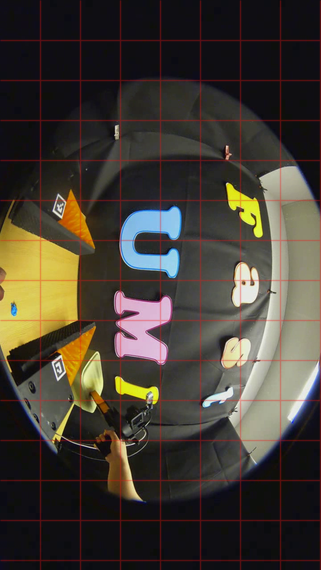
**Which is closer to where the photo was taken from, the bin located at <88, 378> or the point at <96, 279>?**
The bin located at <88, 378>.

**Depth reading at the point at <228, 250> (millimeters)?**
581 mm.

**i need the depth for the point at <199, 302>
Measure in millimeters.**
614 mm.

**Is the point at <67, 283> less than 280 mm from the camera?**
No.

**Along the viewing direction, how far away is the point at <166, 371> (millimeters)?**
657 mm.

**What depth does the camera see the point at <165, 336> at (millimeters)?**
644 mm.

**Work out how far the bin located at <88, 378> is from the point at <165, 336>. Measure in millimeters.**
426 mm.

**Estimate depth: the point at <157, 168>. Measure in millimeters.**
599 mm.

